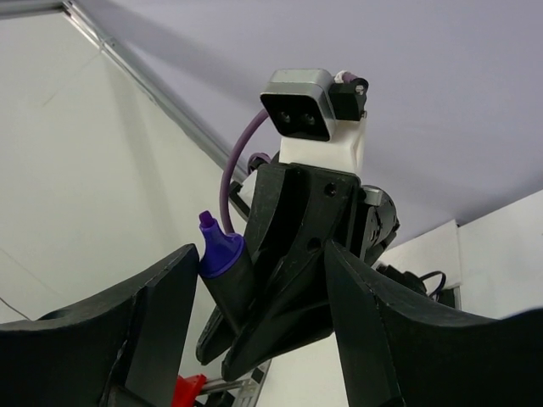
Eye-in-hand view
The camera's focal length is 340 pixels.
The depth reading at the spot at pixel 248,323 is 7 in.
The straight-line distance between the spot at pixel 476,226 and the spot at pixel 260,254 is 22 in.
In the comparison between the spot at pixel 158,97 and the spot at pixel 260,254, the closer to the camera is the spot at pixel 260,254.
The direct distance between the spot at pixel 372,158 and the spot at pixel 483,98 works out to 8 in.
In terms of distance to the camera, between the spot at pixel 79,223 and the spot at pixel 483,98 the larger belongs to the spot at pixel 79,223.
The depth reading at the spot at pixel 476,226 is 24 in.
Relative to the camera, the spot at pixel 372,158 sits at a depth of 27 in.
